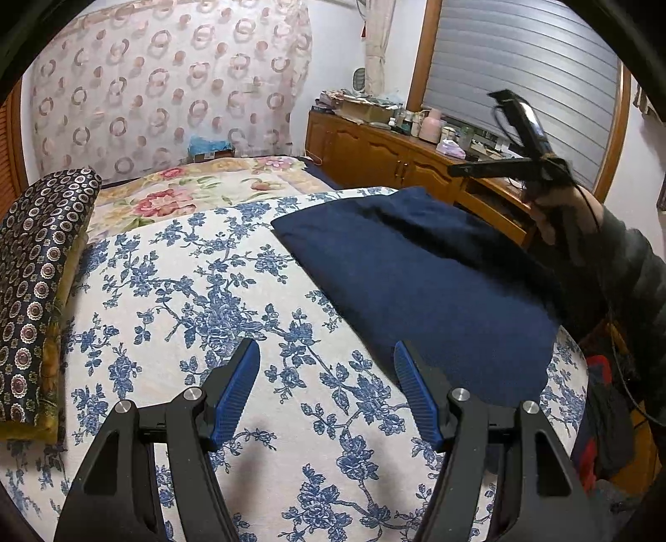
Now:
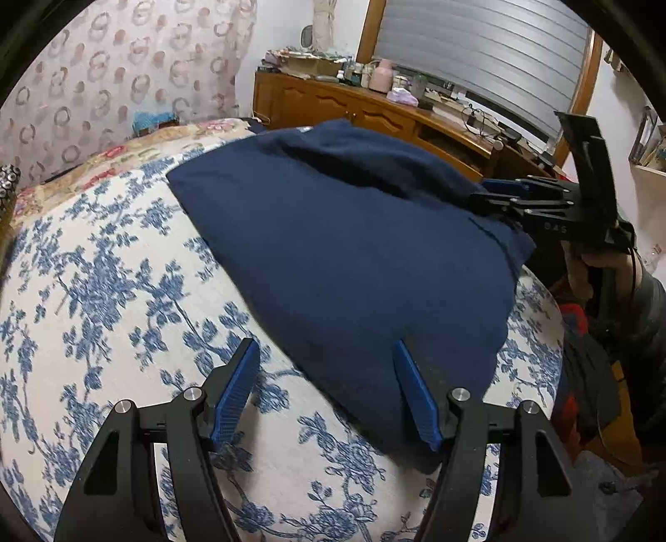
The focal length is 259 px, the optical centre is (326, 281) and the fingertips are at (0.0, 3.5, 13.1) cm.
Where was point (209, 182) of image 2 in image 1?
[315, 236]
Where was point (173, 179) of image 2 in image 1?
[279, 228]
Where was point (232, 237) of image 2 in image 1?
[350, 292]
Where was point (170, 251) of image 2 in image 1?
[293, 300]
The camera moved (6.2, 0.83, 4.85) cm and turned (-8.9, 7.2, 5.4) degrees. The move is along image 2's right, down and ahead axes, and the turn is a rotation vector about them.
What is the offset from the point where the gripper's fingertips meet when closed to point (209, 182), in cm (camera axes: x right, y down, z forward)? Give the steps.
Match in image 1: (315, 236)
Lens distortion: too large to triangulate
Depth by eye ≈ 21.6 cm
Right of the camera ≈ -11.2 cm
Down from the camera ≈ -9.5 cm
From the fingertips = (right, down, depth) − fingertips = (-11.2, -9.5, 21.6) − (0.0, 3.5, 13.1) = (-11.2, -13.0, 8.5) cm
If I closed now, would that point be between the fingertips? no
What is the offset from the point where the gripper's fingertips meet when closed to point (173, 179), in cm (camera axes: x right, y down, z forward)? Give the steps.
Match in image 1: (279, 228)
Lens distortion: too large to triangulate
Depth by eye ≈ 21.9 cm
Right of the camera ≈ -15.9 cm
Down from the camera ≈ -10.7 cm
From the fingertips = (right, down, depth) − fingertips = (-15.9, -10.7, 21.9) − (0.0, 3.5, 13.1) = (-15.9, -14.2, 8.8) cm
If I closed now, would that point be between the fingertips? no
